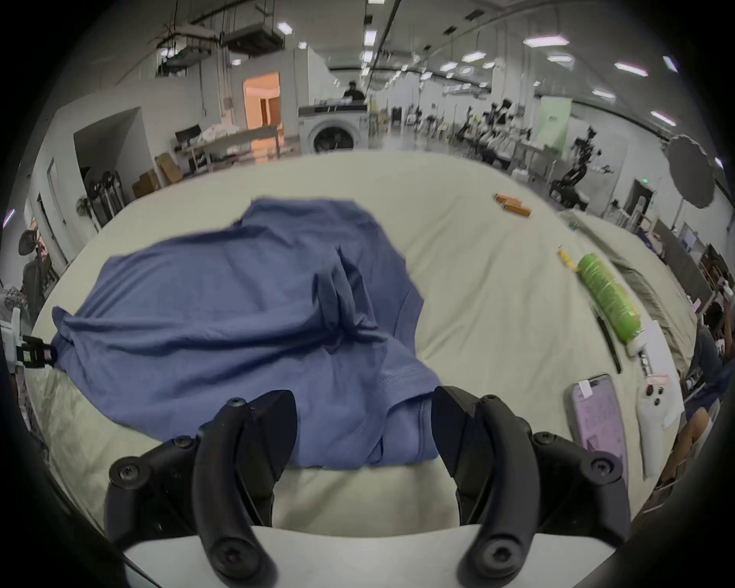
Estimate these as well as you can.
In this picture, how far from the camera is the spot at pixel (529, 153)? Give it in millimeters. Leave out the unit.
3736
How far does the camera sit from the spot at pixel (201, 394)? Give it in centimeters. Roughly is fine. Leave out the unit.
14
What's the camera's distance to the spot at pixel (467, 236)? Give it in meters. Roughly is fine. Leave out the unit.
0.30
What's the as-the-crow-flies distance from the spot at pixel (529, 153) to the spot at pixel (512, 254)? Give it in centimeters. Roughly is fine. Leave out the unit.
630
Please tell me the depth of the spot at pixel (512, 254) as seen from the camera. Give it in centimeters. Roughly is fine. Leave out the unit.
28
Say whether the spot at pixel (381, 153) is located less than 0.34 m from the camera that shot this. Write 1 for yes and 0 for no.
0
